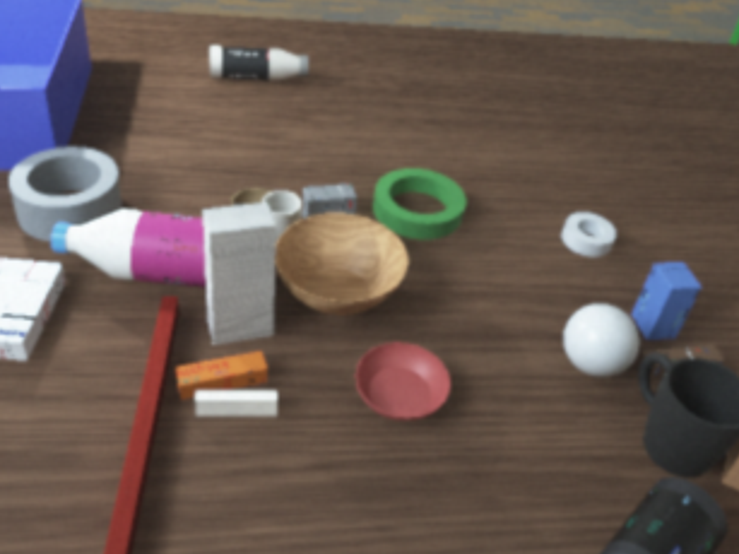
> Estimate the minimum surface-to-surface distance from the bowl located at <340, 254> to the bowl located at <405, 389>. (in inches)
1.5
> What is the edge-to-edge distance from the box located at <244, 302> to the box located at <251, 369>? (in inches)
1.4
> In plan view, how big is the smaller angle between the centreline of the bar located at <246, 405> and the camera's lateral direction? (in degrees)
4
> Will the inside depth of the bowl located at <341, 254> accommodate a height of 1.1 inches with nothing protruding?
yes
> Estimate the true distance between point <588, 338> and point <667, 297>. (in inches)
4.2
